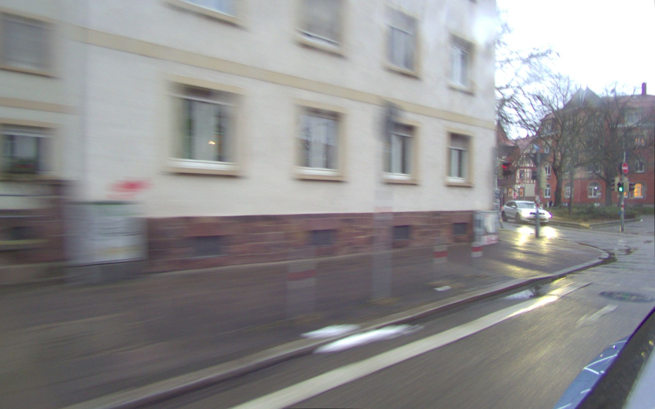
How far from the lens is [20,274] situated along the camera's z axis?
5143mm

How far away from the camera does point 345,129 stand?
8.49m

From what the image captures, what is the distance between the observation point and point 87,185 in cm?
565

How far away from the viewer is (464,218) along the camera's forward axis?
11084 mm

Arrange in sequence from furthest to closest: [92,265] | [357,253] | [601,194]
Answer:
1. [601,194]
2. [357,253]
3. [92,265]

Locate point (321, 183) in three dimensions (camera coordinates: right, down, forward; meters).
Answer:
(-0.05, -0.39, 8.14)

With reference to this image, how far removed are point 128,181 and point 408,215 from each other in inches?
275

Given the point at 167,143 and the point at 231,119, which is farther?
the point at 231,119

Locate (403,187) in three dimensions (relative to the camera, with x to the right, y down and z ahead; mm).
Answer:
(2283, -356, 9622)

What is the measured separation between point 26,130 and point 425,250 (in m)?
11.9

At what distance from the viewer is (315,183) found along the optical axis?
806cm

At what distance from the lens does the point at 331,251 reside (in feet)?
27.0

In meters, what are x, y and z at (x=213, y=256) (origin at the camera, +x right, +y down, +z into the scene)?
(-2.18, 1.06, 6.70)

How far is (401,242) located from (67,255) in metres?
7.51

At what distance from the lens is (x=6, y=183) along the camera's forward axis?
9.53 m

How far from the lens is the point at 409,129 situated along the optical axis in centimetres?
994

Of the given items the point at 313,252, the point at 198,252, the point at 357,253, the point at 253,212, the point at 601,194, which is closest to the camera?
the point at 198,252

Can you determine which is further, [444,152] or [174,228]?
[444,152]

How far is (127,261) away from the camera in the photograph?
5.60m

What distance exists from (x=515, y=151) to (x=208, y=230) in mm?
45494

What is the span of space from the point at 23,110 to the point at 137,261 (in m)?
7.40

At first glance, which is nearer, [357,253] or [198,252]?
[198,252]

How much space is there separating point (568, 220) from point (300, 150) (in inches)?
907
